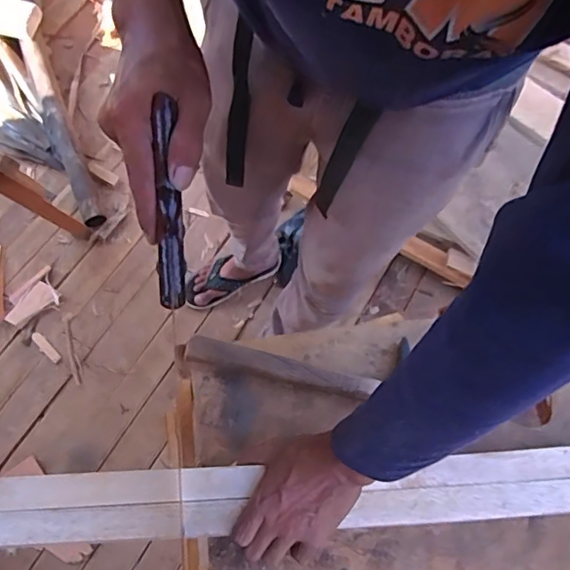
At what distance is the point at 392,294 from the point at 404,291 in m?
0.035

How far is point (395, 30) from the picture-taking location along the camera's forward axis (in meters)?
0.269

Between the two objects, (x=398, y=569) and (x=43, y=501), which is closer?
(x=43, y=501)

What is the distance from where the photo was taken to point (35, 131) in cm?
145.7

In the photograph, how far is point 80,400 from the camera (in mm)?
1124

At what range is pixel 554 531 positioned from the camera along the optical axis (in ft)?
1.772

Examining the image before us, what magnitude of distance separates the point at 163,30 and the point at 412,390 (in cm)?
28.6

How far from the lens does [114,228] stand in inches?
53.01

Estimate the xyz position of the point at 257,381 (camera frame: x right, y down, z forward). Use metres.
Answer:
(-0.034, 0.111, 0.573)

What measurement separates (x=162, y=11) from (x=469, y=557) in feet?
1.770

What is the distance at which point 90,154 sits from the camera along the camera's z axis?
1.434m

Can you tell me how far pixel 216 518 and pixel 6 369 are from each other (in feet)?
2.980

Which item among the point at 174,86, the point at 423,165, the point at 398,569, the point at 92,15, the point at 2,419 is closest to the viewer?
the point at 174,86

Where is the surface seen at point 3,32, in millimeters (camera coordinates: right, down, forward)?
(-797, -693, 1492)

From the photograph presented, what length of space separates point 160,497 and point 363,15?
390 mm

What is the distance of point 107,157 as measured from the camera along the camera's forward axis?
1.442 meters

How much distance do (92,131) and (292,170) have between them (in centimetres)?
89.5

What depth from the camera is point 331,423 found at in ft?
1.808

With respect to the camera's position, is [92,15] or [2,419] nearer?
[2,419]

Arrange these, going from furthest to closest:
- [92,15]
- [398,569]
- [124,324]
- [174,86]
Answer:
1. [92,15]
2. [124,324]
3. [398,569]
4. [174,86]

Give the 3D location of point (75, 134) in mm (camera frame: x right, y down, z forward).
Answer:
(-581, -402, 1439)

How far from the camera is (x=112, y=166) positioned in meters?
1.436

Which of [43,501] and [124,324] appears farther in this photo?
[124,324]
